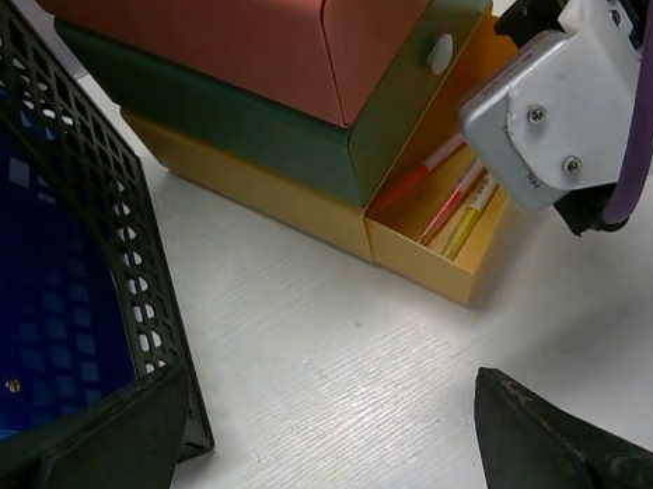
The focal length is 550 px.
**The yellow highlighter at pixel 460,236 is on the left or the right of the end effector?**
right

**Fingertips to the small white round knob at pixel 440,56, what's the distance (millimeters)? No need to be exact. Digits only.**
234

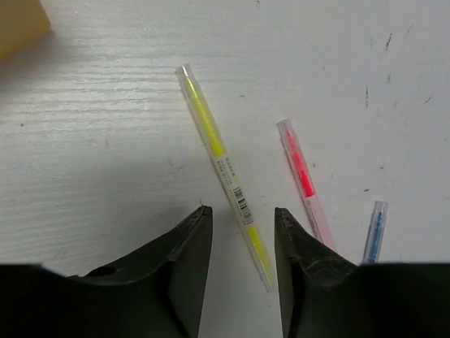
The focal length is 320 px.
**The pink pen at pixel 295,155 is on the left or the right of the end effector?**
right

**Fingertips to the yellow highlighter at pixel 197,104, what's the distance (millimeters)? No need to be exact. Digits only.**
71

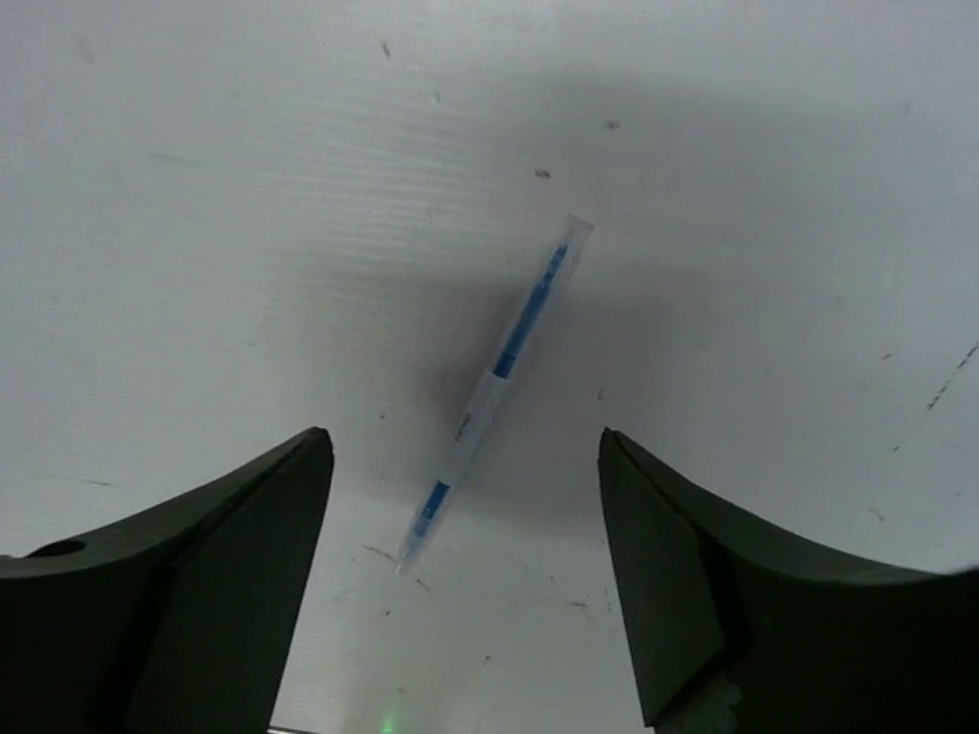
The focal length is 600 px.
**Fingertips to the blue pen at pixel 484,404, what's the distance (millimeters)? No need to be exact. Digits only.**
54

